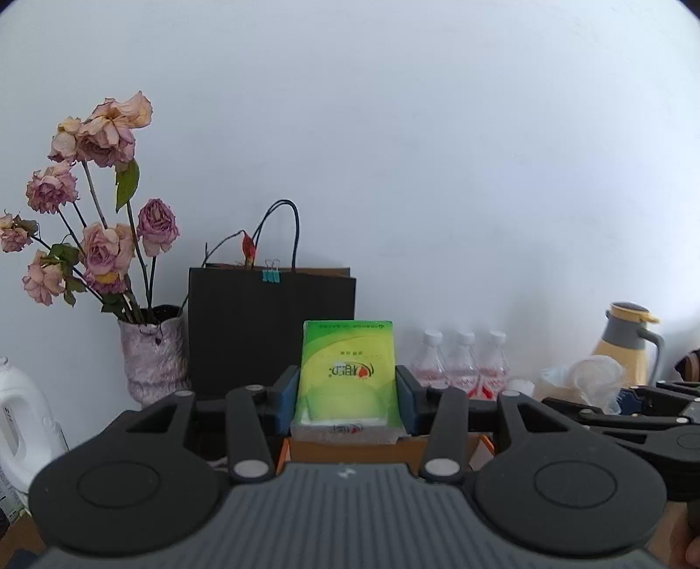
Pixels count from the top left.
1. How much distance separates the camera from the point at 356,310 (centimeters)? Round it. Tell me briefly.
Approximately 57 centimetres.
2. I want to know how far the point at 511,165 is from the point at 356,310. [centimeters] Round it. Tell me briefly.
Straight line: 40 centimetres.
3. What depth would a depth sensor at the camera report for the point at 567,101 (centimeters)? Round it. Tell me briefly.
The camera is 50 centimetres from the point at 567,101.
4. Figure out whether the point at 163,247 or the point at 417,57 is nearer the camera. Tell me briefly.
The point at 163,247 is closest.
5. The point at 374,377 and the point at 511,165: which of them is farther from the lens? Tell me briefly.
The point at 511,165, I'd say.
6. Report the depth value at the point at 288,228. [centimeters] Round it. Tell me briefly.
Close to 54 centimetres.
